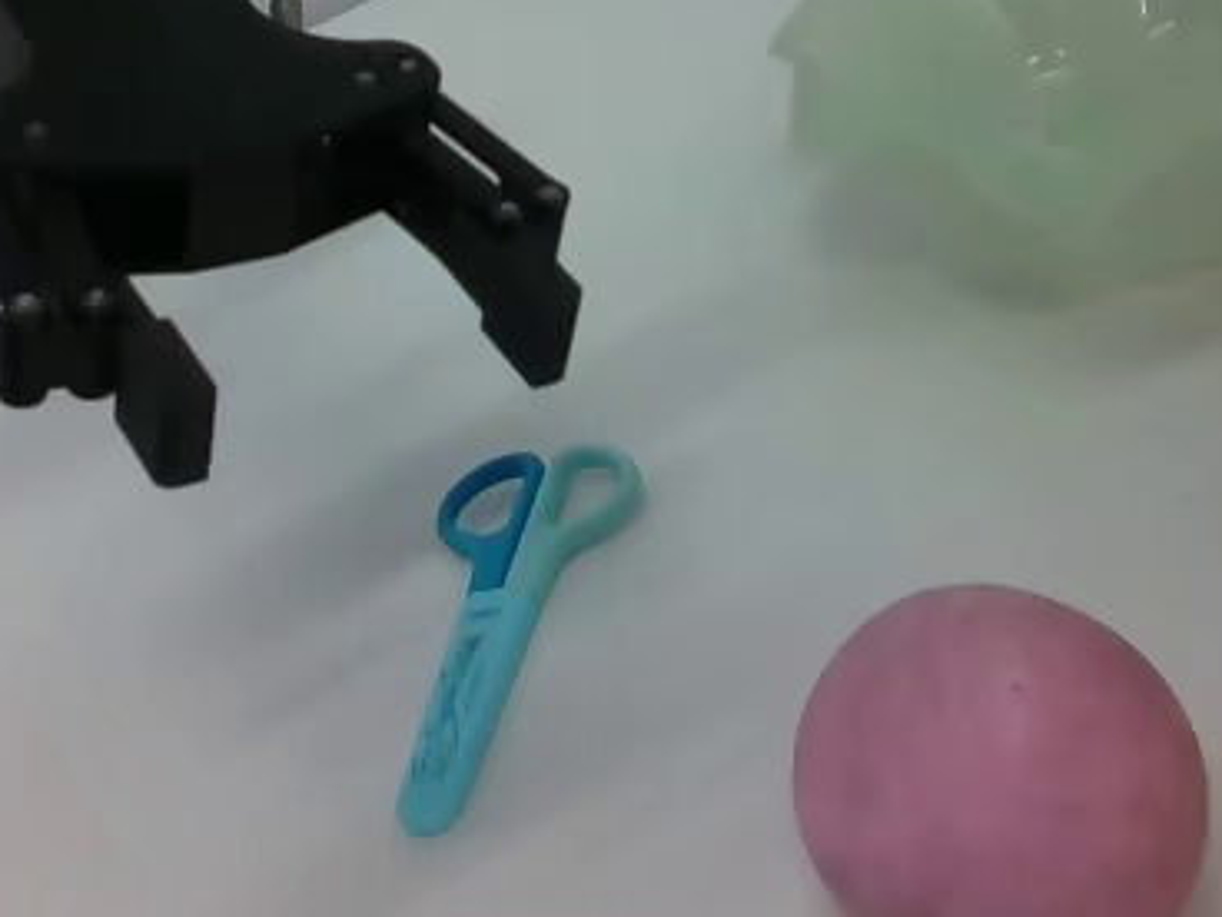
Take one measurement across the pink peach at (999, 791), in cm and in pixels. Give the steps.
Real size ≈ 6.7 cm
Edges: (812, 698), (1193, 888)
Size in pixels = sqrt((1193 - 812)^2 + (888 - 698)^2) = 426 px
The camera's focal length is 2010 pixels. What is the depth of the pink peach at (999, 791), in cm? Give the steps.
Distance = focal length * real size / size in pixels = 2010 * 6.7 / 426 = 31.6 cm
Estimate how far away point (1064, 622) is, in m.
0.331
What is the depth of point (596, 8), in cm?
82.4
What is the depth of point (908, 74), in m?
0.603
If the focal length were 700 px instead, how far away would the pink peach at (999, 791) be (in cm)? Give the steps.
Distance = focal length * real size / size in pixels = 700 * 6.7 / 426 = 11.0 cm
